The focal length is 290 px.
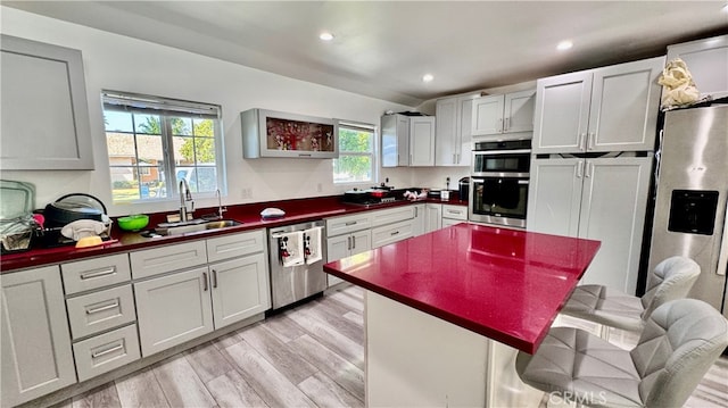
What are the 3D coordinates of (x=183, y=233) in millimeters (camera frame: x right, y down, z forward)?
(-1415, 232, 2291)

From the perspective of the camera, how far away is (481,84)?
3.70 m

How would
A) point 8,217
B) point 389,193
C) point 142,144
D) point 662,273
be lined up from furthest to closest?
point 389,193
point 142,144
point 8,217
point 662,273

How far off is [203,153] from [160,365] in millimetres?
1752

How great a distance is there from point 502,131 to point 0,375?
434 centimetres

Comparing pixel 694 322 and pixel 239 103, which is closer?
pixel 694 322

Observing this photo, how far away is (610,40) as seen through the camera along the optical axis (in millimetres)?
2420

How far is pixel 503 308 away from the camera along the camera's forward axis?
934 millimetres

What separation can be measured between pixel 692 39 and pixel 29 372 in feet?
16.7

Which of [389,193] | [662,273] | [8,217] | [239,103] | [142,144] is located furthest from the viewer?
[389,193]

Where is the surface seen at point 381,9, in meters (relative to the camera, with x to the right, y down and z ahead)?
(0.12, -1.27, 1.91)

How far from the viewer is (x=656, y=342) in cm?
103

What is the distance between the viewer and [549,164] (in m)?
2.91

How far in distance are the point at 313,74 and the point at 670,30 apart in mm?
3045

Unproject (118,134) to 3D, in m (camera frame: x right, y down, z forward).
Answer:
(-1.93, -0.55, 2.30)

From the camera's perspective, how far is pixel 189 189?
8.34 feet

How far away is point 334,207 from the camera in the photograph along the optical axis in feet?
11.1

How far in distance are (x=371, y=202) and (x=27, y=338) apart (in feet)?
9.54

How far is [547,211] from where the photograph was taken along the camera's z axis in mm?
2979

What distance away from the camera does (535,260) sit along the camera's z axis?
142 centimetres

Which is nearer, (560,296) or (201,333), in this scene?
(560,296)

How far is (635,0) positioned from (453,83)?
6.28ft

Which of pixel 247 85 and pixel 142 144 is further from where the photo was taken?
pixel 247 85
